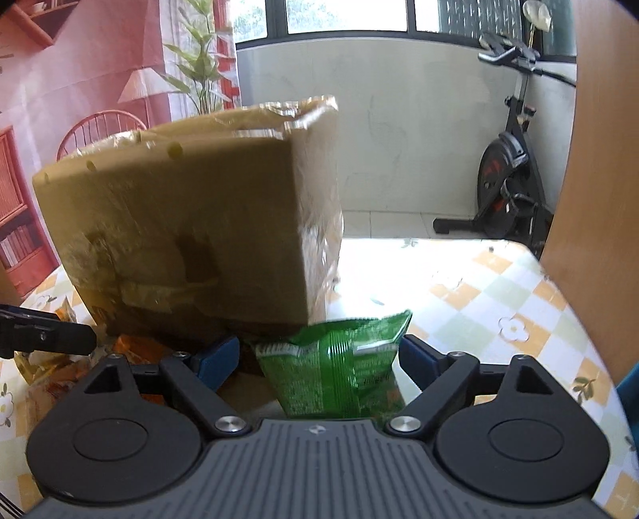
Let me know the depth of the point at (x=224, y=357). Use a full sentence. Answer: Along the camera's viewing axis, the point at (x=224, y=357) is 11.5cm out.
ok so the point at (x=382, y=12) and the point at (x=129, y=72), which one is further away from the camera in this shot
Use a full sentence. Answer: Depth comparison of the point at (x=382, y=12) and the point at (x=129, y=72): the farther is the point at (x=382, y=12).
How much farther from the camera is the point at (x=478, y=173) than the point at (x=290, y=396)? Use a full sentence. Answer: The depth of the point at (x=478, y=173) exceeds that of the point at (x=290, y=396) by 117.0cm.
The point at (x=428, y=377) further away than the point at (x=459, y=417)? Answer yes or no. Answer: yes
